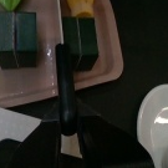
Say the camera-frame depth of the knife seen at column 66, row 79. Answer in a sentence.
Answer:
Seen from the camera, the knife seen at column 66, row 79 lies at a depth of 14.6 centimeters.
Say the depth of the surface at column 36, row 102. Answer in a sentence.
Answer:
Seen from the camera, the surface at column 36, row 102 lies at a depth of 23.3 centimeters.
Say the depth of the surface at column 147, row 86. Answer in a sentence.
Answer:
Seen from the camera, the surface at column 147, row 86 lies at a depth of 27.5 centimeters.
